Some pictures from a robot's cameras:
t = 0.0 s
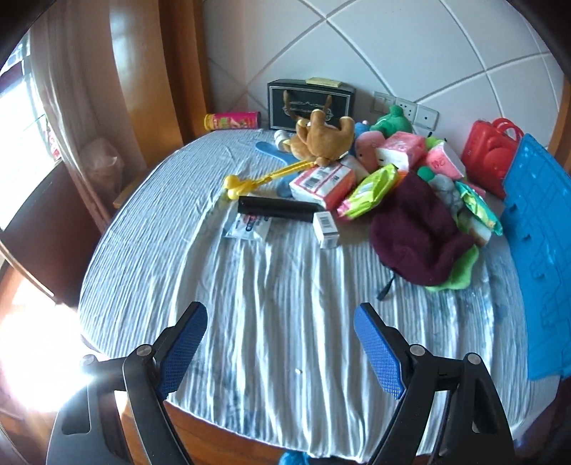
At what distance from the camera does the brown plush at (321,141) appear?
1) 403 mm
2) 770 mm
1) 403 mm
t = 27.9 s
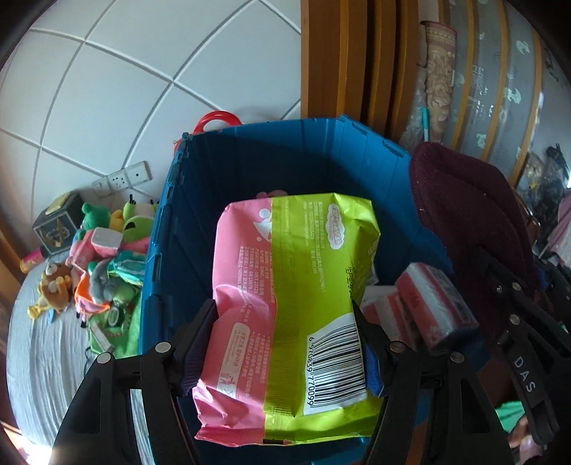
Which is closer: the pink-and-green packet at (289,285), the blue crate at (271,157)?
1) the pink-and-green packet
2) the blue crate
1) the pink-and-green packet
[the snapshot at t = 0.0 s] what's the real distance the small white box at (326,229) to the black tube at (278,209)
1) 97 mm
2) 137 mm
1) 97 mm
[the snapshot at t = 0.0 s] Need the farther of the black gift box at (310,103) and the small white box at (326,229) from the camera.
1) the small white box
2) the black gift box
2) the black gift box
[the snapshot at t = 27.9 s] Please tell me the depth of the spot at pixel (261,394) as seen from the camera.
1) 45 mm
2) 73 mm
2) 73 mm
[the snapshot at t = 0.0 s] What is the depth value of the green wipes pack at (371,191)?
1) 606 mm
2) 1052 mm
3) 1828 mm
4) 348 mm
4) 348 mm
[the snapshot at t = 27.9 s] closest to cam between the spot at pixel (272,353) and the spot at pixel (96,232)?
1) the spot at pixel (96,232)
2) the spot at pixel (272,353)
2) the spot at pixel (272,353)
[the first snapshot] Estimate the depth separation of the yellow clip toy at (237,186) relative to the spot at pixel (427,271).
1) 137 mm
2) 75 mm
1) 137 mm
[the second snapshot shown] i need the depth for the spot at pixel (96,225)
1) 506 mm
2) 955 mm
1) 506 mm
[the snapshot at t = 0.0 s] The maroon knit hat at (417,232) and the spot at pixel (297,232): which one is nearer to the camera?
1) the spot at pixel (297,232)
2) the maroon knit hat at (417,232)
2) the maroon knit hat at (417,232)
